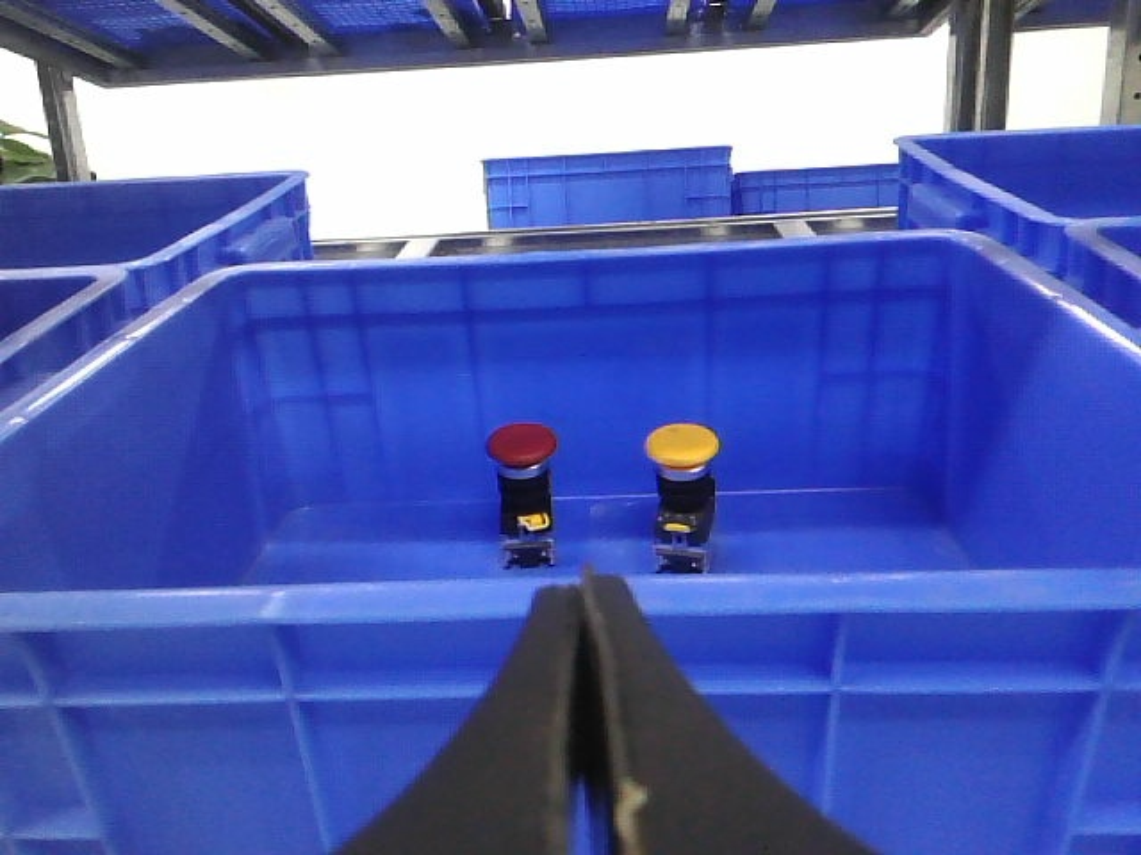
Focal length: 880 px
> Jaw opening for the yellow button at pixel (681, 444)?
4.0 centimetres
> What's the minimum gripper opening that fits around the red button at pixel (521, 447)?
3.8 centimetres
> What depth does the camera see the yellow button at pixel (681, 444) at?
45.8 centimetres
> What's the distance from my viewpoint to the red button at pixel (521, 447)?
47.2 centimetres
